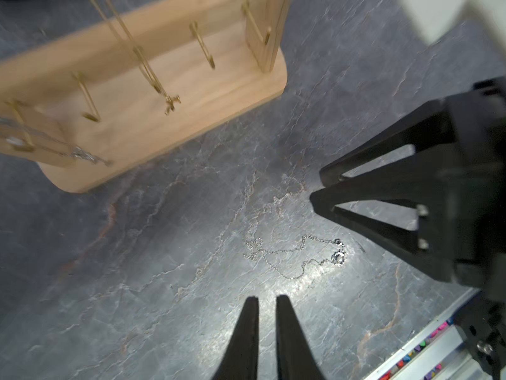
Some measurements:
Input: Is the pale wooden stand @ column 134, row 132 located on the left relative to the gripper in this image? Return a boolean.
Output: true
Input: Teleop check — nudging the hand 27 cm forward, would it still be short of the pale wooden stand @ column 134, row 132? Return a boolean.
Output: false
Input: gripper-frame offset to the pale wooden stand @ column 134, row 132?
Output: left: 12.4 cm / up: 3.9 cm / forward: 14.5 cm
